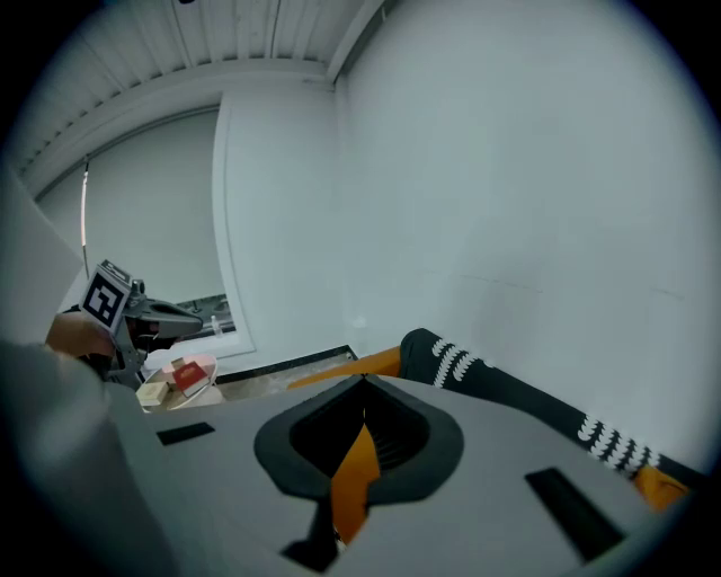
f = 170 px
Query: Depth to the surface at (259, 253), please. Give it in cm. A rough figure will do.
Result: 107
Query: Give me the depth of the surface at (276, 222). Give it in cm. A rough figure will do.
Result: 108
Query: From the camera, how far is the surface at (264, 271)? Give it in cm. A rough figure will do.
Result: 111
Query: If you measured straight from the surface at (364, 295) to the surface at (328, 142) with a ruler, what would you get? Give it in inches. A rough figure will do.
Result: 49
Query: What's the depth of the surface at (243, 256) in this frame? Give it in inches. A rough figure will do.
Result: 41
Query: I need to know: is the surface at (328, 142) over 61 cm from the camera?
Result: Yes
